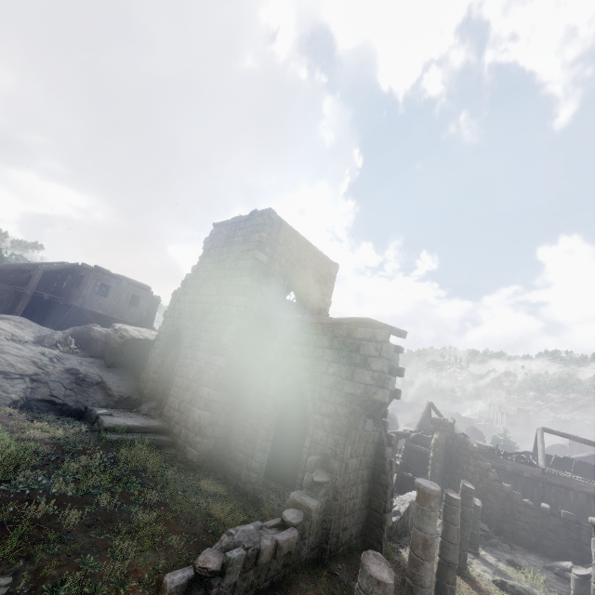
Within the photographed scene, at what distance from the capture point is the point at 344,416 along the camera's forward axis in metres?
8.73

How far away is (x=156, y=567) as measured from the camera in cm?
551

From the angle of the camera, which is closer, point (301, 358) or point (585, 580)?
point (301, 358)

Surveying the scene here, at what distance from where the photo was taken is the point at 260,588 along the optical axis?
5.99 metres

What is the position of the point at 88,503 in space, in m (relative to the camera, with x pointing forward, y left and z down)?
(6.41, 4.50, 4.44)

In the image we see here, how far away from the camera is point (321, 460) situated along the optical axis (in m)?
8.68

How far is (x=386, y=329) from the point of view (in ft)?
29.4

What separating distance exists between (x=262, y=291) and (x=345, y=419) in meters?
6.33

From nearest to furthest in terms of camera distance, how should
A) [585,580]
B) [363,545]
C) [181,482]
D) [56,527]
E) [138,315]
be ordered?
[56,527] < [181,482] < [363,545] < [585,580] < [138,315]

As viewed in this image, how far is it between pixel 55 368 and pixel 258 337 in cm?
865

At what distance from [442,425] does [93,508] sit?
69.0ft

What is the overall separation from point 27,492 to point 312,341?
782 cm

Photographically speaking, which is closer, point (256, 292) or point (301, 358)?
point (301, 358)

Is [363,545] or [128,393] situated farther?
[128,393]

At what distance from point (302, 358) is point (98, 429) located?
7.42m

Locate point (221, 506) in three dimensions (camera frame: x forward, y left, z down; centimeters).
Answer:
(839, 214, 589)

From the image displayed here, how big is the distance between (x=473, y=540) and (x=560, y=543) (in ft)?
21.1

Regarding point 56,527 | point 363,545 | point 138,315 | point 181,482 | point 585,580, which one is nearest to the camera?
point 56,527

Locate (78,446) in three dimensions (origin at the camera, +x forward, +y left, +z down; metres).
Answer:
(8.36, 6.15, 4.19)

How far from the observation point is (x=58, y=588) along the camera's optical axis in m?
4.50

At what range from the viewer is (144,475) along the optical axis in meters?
8.22

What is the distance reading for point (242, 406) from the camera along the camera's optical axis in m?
11.5

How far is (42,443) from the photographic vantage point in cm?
767
